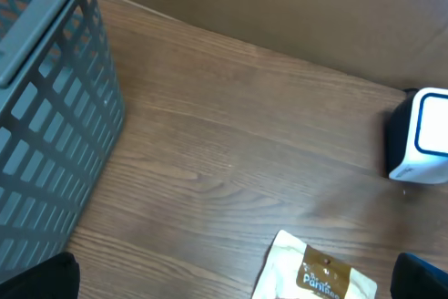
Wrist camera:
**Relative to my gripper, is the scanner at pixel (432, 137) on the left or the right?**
For the scanner at pixel (432, 137), it's right.

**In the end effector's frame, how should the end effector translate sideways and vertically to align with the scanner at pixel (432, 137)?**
The in-plane displacement from the gripper axis to the scanner at pixel (432, 137) amounts to 11 inches to the right and 3 inches down.

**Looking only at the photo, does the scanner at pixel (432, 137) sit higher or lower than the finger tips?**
In the photo, the scanner at pixel (432, 137) appears higher than the finger tips.

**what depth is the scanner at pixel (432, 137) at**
The camera is 16 inches from the scanner at pixel (432, 137).

